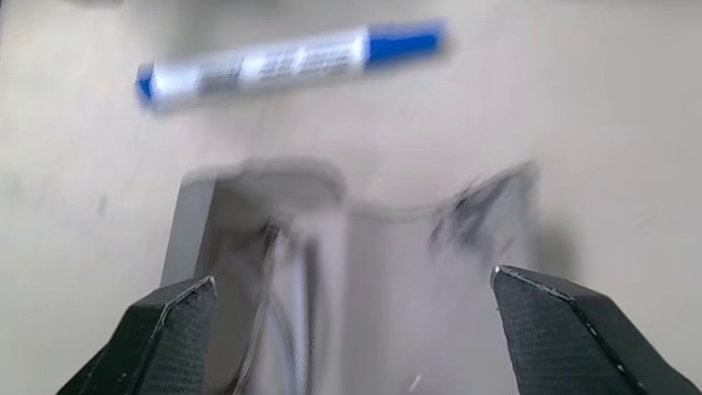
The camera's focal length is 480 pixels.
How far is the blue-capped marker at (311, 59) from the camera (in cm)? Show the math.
True span ~ 12.6 cm
Opposite edges: (138, 89), (442, 38)
Apparent span = sqrt((442 - 138)**2 + (89 - 38)**2) = 308 px
Distance from the camera = focal length * true span / apparent span = 480 * 12.6 / 308 = 19.6 cm
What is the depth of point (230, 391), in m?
0.150
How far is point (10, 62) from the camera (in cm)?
21.5
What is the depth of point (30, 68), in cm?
21.3
